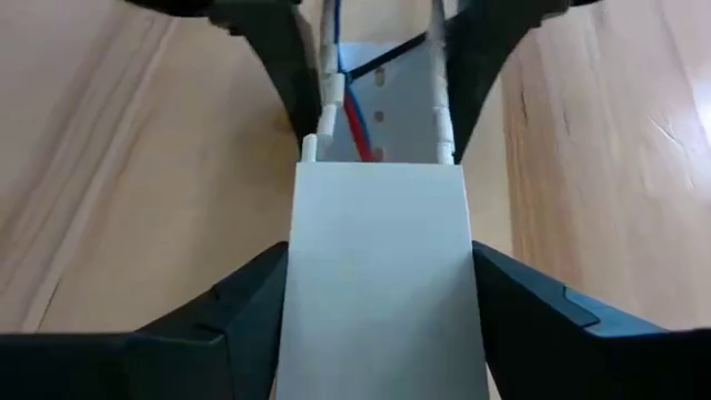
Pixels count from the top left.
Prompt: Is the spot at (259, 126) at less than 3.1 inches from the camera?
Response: No

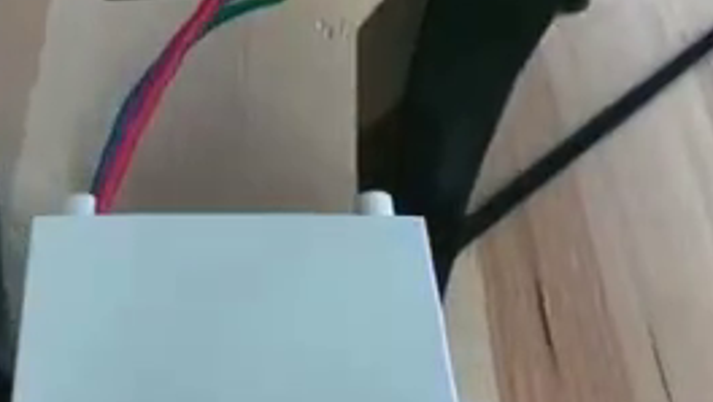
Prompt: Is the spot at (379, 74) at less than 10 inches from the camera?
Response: Yes

